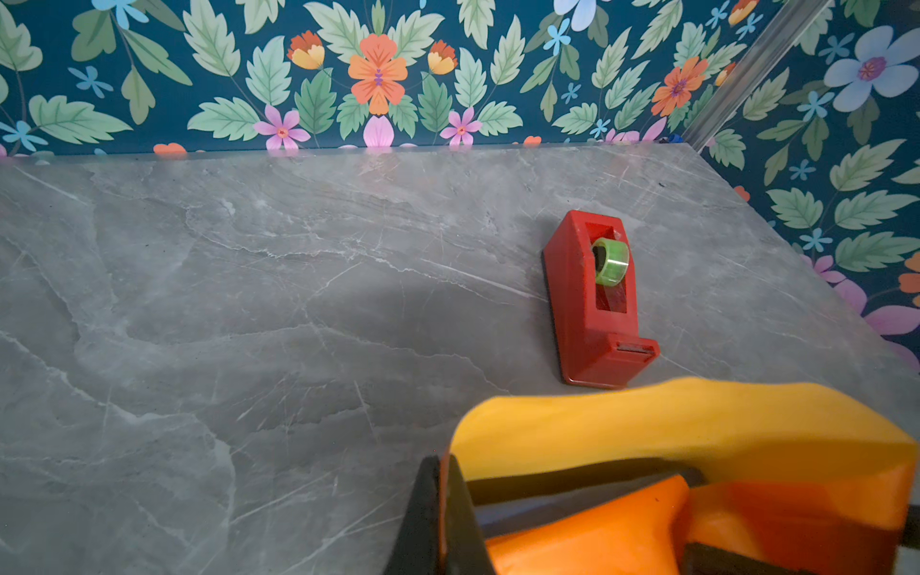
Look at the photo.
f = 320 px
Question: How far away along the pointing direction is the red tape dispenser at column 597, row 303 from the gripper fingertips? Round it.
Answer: 19 centimetres from the fingertips.

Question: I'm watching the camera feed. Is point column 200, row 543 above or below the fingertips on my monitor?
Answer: In the picture, point column 200, row 543 is below the fingertips.

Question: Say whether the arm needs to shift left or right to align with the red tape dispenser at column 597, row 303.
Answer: Hmm, right.

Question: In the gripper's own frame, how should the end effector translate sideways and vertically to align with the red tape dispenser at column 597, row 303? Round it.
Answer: You'd move 14 centimetres right and 5 centimetres down.

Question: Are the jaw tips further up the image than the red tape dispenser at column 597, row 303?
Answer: No.

